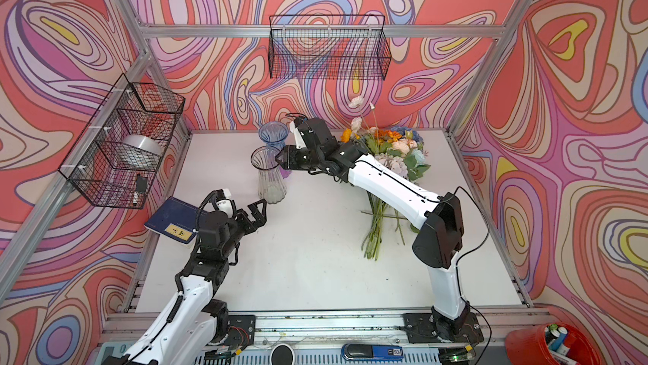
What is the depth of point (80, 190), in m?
0.642
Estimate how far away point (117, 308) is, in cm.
80.8
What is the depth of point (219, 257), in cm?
63.6
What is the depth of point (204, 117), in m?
1.224
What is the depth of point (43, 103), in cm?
59.1
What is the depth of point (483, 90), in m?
1.080
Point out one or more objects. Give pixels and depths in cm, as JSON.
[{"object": "red pen cup", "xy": [554, 347], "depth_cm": 66.5}, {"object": "blue black device", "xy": [352, 352], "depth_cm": 66.5}, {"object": "white tape roll", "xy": [141, 152], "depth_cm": 71.2}, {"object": "round black speaker", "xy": [282, 357], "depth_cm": 66.3}]
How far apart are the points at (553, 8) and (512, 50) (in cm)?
16.4
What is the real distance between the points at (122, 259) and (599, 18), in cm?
138.7
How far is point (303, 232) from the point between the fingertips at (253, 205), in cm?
20.8
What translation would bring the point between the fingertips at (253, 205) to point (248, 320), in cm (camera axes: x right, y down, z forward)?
0.2, 29.5, -8.5
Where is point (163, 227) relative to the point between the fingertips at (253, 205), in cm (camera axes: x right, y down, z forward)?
-31.2, 8.5, 8.0
